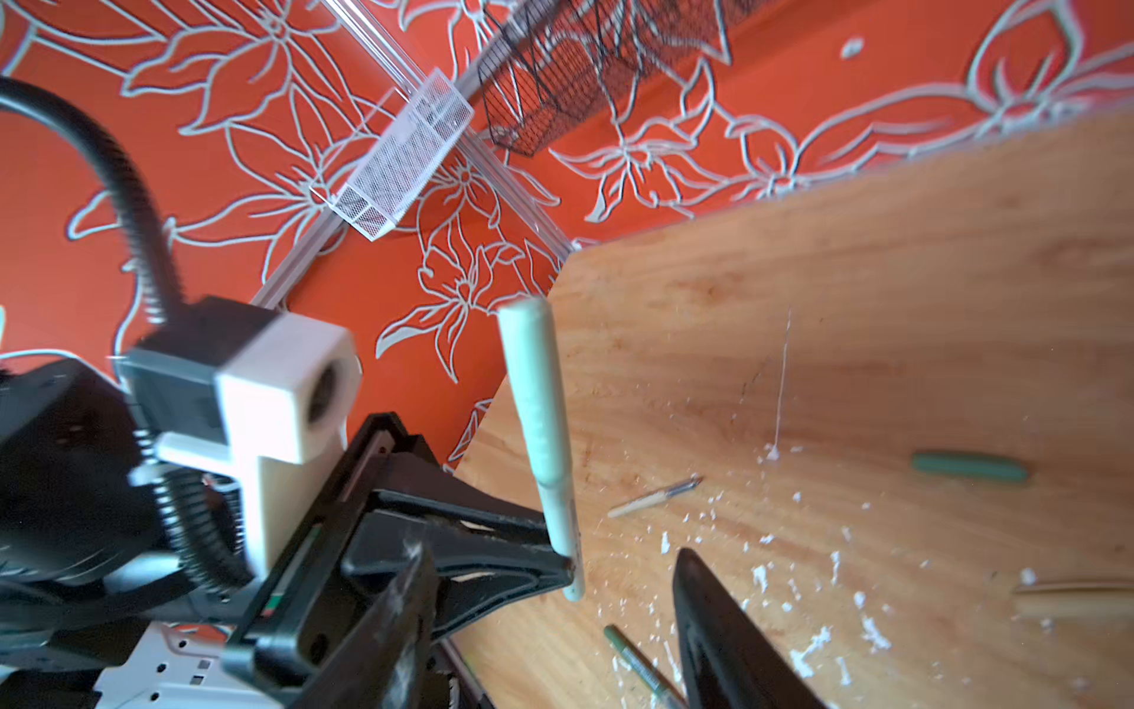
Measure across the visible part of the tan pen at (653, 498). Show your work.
Real size ≈ 11.9 cm
Edge pixels: (609, 517), (701, 479)
Size in pixels = √((701 - 609)² + (517 - 479)²) = 100 px
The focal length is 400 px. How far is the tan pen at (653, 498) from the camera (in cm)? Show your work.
Distance = focal length · real size / size in pixels = 400 · 11.9 / 100 = 47.6 cm
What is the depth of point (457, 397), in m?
0.835
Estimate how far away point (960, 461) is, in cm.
29.2
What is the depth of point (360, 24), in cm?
70.6
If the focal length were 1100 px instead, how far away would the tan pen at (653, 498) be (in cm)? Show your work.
Distance = focal length · real size / size in pixels = 1100 · 11.9 / 100 = 130.9 cm
